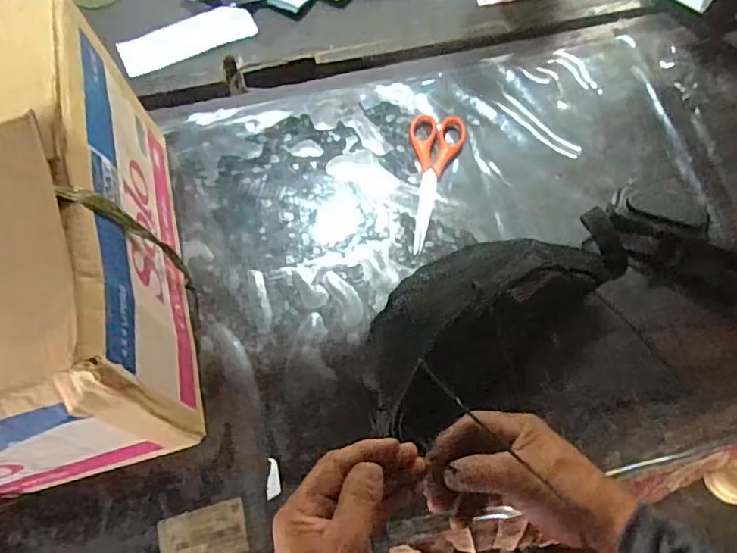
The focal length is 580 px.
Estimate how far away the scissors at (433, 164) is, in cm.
66.9
